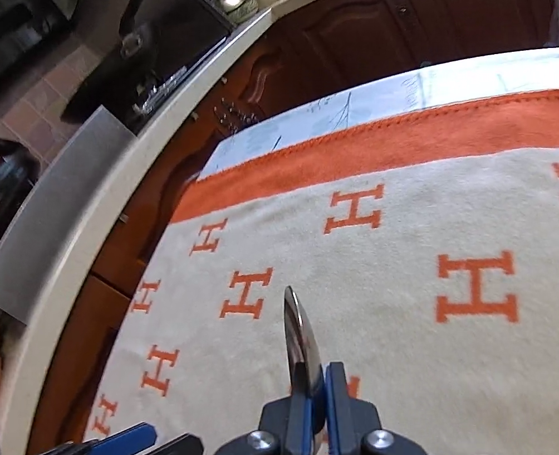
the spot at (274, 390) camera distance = 0.196m.
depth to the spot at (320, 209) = 0.279m.
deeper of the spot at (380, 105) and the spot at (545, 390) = The spot at (380, 105).
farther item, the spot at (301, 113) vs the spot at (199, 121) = The spot at (199, 121).
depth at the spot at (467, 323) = 0.151m.
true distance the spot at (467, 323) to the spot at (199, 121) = 0.573m.
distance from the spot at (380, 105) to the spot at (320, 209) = 0.153m.
